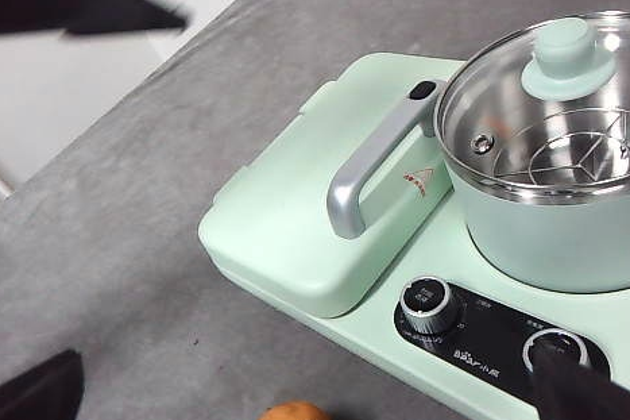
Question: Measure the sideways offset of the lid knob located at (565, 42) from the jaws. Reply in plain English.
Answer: Probably 0.137 m to the right.

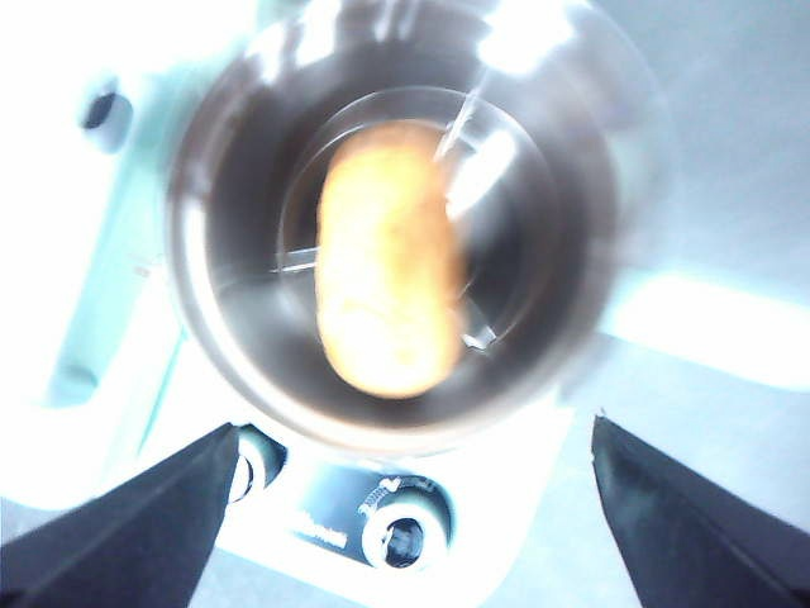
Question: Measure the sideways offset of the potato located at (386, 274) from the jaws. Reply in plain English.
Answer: Probably 0.010 m to the left.

